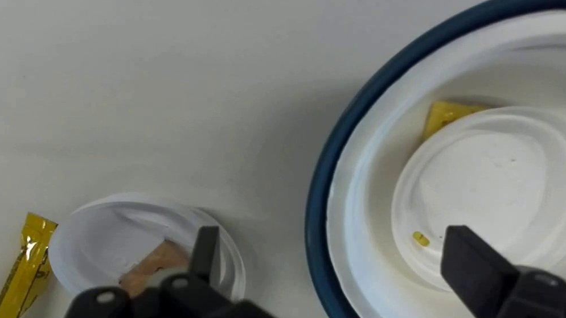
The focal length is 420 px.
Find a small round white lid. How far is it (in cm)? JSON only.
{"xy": [487, 178], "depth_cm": 21.1}
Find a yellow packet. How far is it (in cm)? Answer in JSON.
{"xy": [19, 281], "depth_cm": 27.3}
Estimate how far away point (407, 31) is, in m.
0.20
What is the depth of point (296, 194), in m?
0.24
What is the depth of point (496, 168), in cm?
20.9
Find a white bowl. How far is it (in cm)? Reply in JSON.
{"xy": [359, 207], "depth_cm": 19.0}
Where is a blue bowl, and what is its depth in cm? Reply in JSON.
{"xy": [320, 207], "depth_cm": 17.6}
